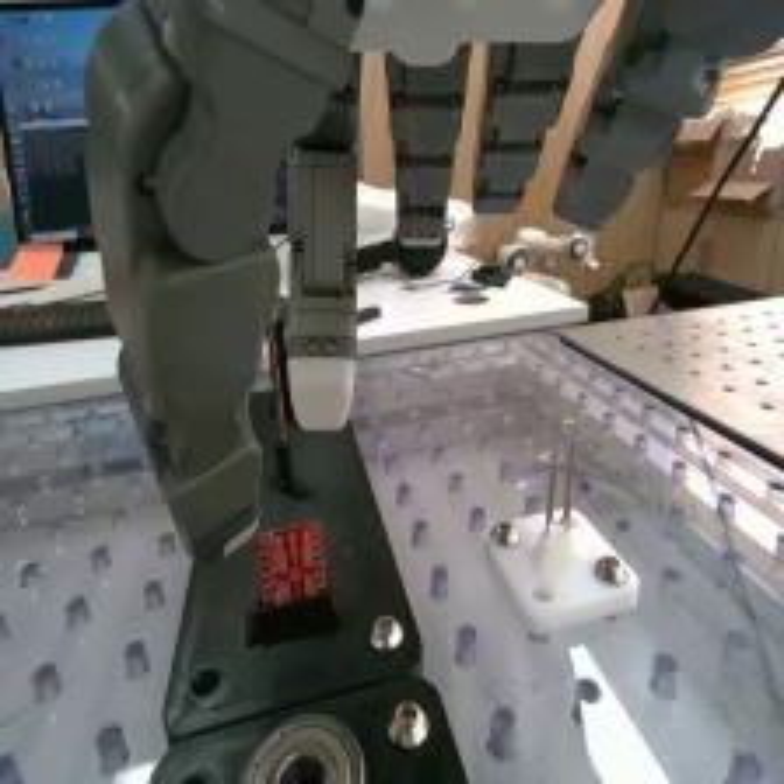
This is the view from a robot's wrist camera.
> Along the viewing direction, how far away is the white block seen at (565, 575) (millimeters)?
Estimated at 151 millimeters.
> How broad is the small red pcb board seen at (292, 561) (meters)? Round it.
Looks like 0.02 meters.
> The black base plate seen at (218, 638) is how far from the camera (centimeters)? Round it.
Close to 14 centimeters.
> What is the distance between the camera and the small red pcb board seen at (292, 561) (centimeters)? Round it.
Around 14 centimeters.
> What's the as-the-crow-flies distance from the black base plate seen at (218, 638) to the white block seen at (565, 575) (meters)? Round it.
Around 0.11 meters.
